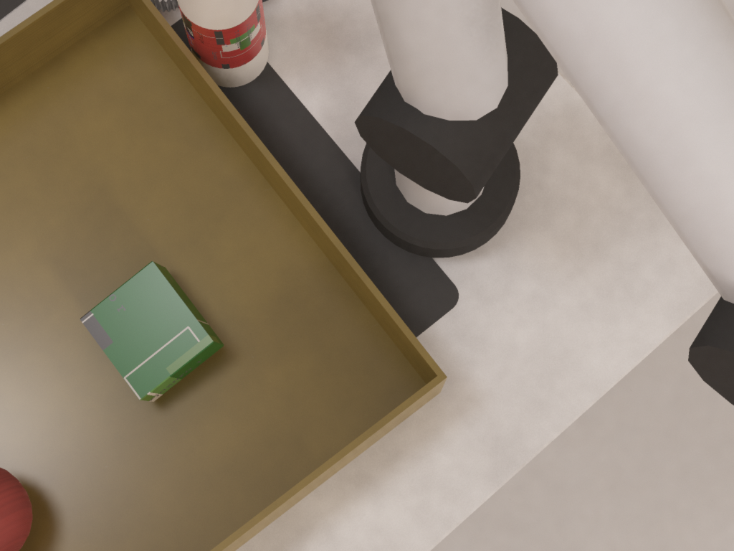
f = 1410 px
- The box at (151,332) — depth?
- Looks like 1028 mm.
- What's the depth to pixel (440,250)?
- The depth is 1059 mm.
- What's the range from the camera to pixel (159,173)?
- It's about 1098 mm away.
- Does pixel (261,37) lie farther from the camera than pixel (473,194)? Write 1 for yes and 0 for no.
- 1
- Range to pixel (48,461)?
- Roughly 1047 mm.
